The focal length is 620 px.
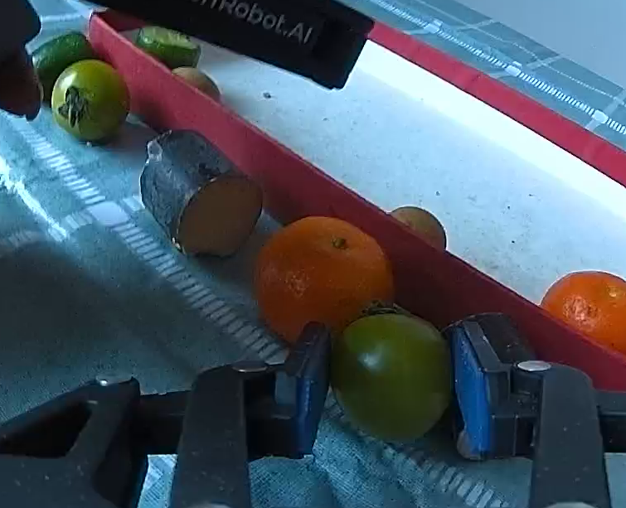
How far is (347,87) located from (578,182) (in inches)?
5.89

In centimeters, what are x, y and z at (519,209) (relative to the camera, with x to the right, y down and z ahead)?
(10.6, -2.2, 30.7)

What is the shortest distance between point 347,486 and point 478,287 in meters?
0.08

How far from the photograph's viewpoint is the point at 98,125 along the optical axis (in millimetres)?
241

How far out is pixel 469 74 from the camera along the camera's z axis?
0.37m

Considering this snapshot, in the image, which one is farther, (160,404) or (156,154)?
(156,154)

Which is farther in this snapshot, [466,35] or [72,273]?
[466,35]

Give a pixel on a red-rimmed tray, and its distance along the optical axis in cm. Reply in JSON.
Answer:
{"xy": [315, 185], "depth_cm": 21.8}

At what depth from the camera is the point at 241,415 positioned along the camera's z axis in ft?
0.28

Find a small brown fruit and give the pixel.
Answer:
[420,224]

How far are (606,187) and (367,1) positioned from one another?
1.103 ft

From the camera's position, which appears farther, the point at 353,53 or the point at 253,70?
the point at 253,70

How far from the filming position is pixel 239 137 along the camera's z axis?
0.23 meters

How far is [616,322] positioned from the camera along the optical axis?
0.20m

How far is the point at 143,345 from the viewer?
17.9 cm

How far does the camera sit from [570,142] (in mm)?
342

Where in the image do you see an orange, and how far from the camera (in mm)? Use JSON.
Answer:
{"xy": [321, 272], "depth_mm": 182}

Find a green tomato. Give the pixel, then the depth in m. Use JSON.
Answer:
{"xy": [391, 388], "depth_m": 0.128}

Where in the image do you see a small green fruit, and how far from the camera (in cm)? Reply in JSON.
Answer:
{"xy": [60, 54], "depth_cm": 25.4}

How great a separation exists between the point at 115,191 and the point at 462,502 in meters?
0.17

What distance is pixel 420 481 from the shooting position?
0.17m

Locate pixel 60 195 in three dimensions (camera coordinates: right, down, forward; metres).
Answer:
(-0.095, -0.020, 0.218)
